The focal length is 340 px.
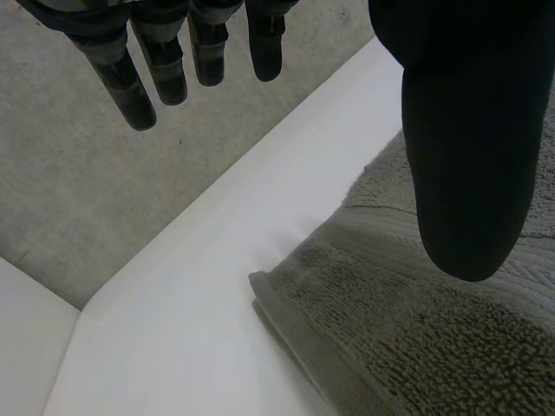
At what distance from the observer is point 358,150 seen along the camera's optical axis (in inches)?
14.93

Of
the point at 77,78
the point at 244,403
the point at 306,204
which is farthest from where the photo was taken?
the point at 77,78

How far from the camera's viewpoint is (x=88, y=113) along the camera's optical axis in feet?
1.89

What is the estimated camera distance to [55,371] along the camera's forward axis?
0.46 m

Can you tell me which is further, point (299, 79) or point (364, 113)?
point (299, 79)

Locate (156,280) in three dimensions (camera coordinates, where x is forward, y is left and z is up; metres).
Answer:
(0.476, 0.171, -0.098)

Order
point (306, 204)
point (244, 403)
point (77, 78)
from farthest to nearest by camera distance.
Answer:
point (77, 78)
point (306, 204)
point (244, 403)

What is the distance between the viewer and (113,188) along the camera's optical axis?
617mm

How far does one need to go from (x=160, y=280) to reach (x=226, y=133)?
1.058 feet

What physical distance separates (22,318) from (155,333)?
0.29 meters

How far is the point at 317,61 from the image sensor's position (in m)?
0.69

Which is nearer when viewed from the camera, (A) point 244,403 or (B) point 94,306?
(A) point 244,403

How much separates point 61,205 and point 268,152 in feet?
1.24

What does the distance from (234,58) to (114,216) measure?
37.1cm

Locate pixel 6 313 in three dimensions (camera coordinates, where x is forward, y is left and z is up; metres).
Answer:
(0.484, 0.390, -0.147)

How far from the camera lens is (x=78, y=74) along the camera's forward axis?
558mm

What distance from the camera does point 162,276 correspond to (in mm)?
470

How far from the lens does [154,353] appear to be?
0.33 m

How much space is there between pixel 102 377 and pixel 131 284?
19.1cm

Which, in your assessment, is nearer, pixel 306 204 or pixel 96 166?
pixel 306 204

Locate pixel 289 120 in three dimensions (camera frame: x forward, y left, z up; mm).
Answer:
(656, -21, 174)

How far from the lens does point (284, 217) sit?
1.247 ft

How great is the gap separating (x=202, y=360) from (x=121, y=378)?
0.402 ft
